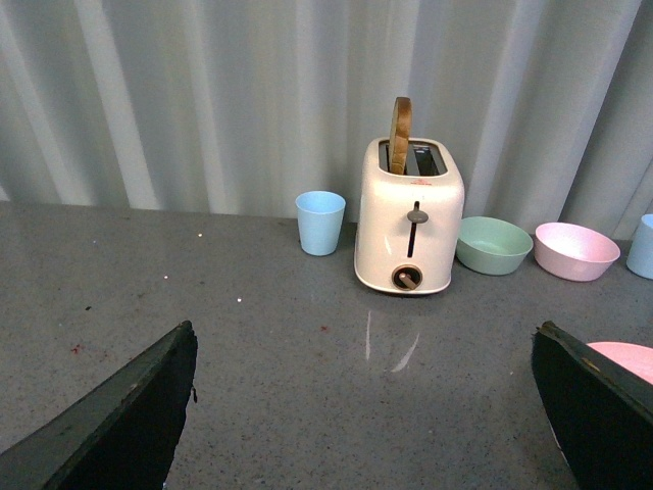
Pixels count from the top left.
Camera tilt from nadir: 60 deg
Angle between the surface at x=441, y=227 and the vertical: 0 deg
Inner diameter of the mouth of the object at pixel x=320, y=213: 7 cm
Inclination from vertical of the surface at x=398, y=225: 1 deg
